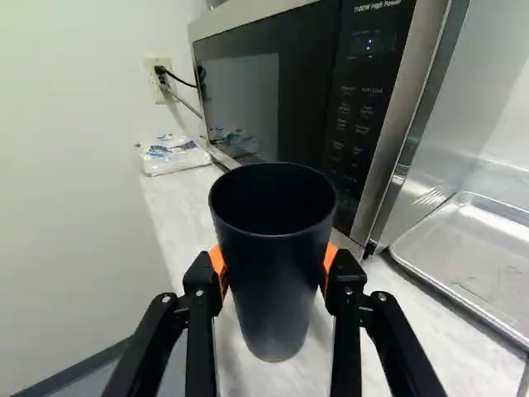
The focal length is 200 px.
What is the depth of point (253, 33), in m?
0.259
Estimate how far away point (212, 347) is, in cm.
9.5
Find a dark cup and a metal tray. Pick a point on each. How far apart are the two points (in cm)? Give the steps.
Dark cup: pixel (273, 208), depth: about 16.6 cm
Metal tray: pixel (469, 248), depth: about 31.3 cm
Offset across the image: about 32.4 cm
Depth offset = 31.3 - 16.6 = 14.7 cm
Straight-line distance = sqrt(offset across the image^2 + depth offset^2) = sqrt(32.4^2 + 14.7^2) = 35.6 cm
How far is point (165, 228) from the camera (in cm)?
35.3
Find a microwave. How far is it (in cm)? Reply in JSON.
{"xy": [312, 83], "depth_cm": 20.9}
